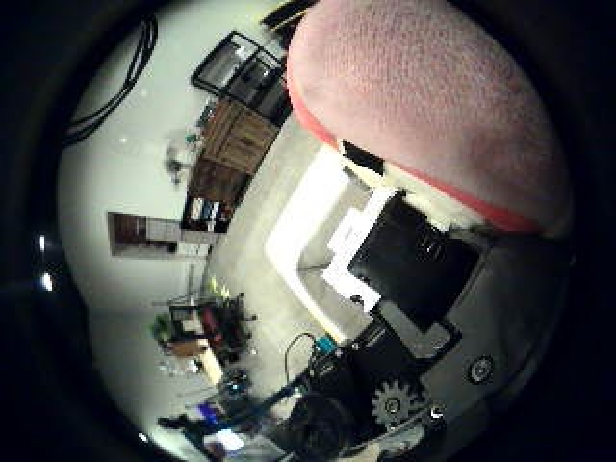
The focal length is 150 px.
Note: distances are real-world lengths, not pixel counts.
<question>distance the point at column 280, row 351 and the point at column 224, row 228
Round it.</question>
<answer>about 2.1 m</answer>
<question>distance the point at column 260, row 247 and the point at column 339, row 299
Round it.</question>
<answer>about 1.7 m</answer>
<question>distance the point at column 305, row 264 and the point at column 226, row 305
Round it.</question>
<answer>about 2.6 m</answer>
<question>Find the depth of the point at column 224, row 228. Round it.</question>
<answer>about 2.4 m</answer>
